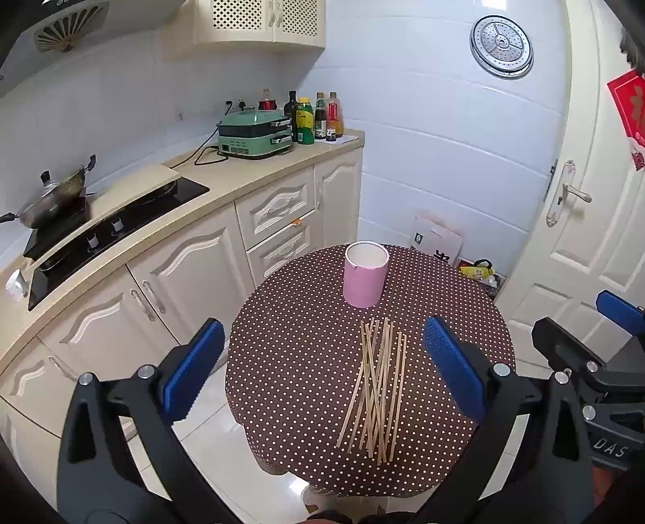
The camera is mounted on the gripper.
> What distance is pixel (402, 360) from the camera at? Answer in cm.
The depth of pixel (402, 360) is 37 centimetres.
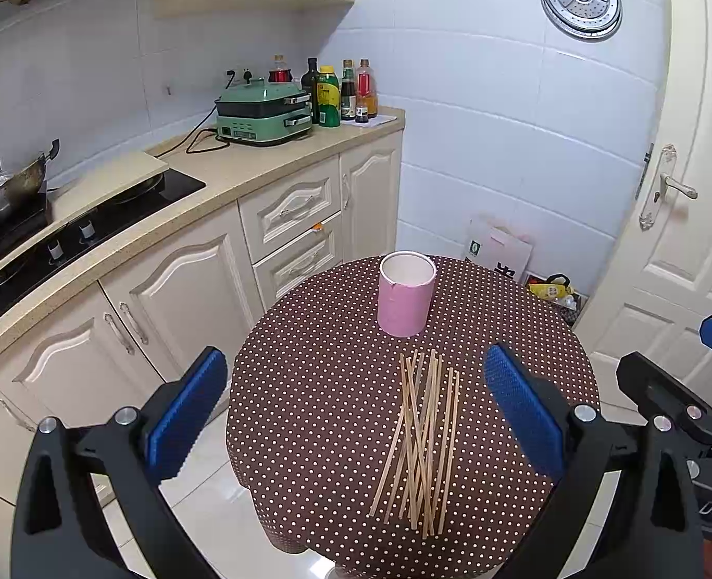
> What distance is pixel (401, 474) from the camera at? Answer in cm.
The depth of pixel (401, 474) is 33 centimetres.
